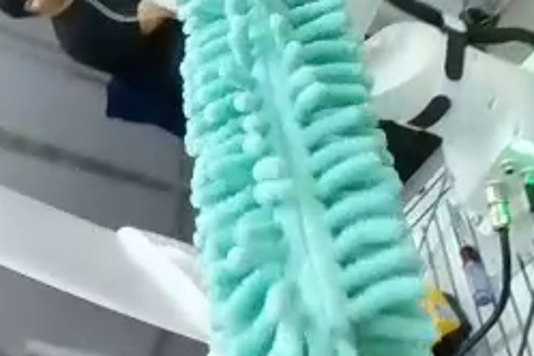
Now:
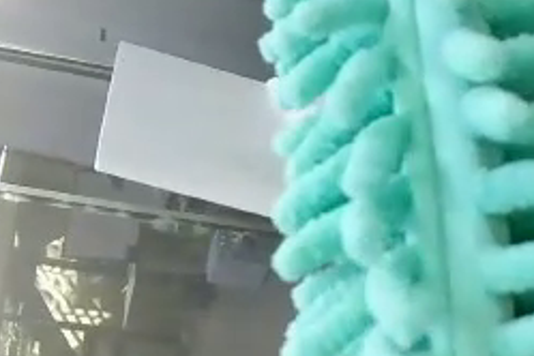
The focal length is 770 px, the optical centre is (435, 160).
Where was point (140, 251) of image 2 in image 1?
out of view
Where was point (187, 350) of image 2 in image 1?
out of view
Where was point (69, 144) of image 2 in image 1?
out of view
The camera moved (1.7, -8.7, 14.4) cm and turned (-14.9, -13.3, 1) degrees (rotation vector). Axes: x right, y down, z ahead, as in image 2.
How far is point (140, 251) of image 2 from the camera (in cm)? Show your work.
Same point in image 1: out of view, so can't triangulate
Depth ≈ 263.3 cm
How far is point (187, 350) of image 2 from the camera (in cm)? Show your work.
Same point in image 1: out of view, so can't triangulate
Depth ≈ 255.6 cm
